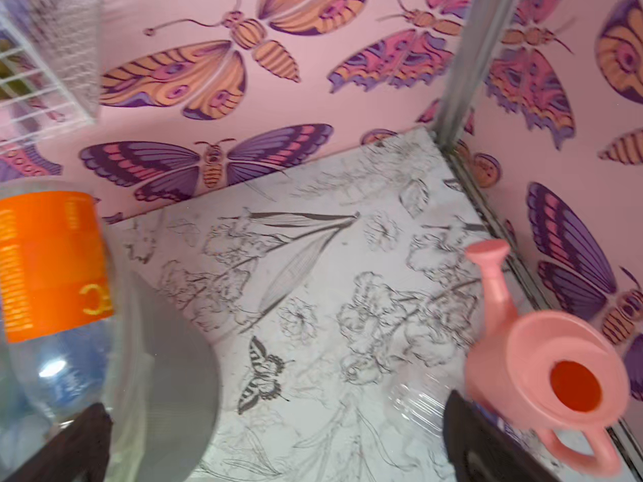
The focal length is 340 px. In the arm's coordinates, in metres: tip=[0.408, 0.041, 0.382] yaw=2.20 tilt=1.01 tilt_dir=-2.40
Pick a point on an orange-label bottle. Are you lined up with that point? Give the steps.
Orange-label bottle: pixel (49, 252)
Spot straight below the gripper: (335, 442)
Offset right in the image ≈ -0.140 m
Offset up in the image ≈ 0.083 m
Image right, in the arm's axes = (cos(yaw), sin(yaw)) = (cos(2.20), sin(2.20)) = (-0.589, 0.808)
Image up, in the arm's axes = (-sin(yaw), cos(yaw)) = (-0.808, -0.589)
Move = offset right * image right + offset up * image up = -0.140 * (-0.589, 0.808) + 0.083 * (-0.808, -0.589) = (0.015, -0.162) m
New position = tip + move = (0.408, 0.041) + (0.015, -0.162) = (0.423, -0.121) m
Distance to move = sqrt(0.015^2 + (-0.162)^2) = 0.163 m
Lined up (within 0.02 m)? 0.163 >= 0.02, so no
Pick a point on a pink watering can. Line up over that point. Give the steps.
Pink watering can: pixel (544, 371)
Spot straight below the gripper: (335, 442)
Offset right in the image ≈ 0.194 m
Offset up in the image ≈ 0.051 m
Image right, in the arm's axes = (cos(yaw), sin(yaw)) = (cos(2.20), sin(2.20)) = (-0.589, 0.808)
Image up, in the arm's axes = (-sin(yaw), cos(yaw)) = (-0.808, -0.589)
Move = offset right * image right + offset up * image up = 0.194 * (-0.589, 0.808) + 0.051 * (-0.808, -0.589) = (-0.155, 0.127) m
New position = tip + move = (0.408, 0.041) + (-0.155, 0.127) = (0.253, 0.168) m
Distance to move = sqrt((-0.155)^2 + 0.127^2) = 0.200 m
Lined up to begin with (within 0.02 m)? 0.200 >= 0.02, so no
